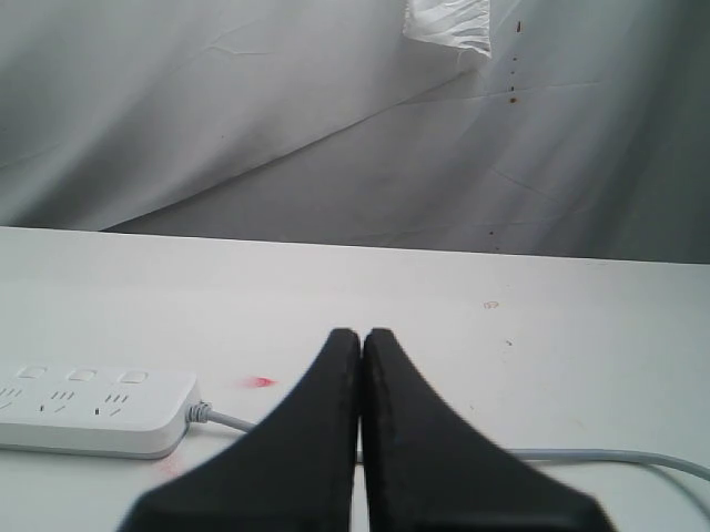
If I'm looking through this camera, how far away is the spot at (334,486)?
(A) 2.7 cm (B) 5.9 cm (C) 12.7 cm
B
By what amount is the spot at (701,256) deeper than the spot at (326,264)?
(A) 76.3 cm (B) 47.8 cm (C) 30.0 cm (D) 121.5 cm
C
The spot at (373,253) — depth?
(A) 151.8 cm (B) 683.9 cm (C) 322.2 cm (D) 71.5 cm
D
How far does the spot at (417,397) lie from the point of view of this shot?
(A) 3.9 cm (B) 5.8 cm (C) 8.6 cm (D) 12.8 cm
C
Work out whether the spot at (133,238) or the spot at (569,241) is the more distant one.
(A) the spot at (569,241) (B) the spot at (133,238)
A
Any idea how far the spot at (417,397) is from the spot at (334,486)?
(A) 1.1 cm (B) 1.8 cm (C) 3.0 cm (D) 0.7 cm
C
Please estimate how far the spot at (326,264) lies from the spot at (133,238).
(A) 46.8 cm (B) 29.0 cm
B
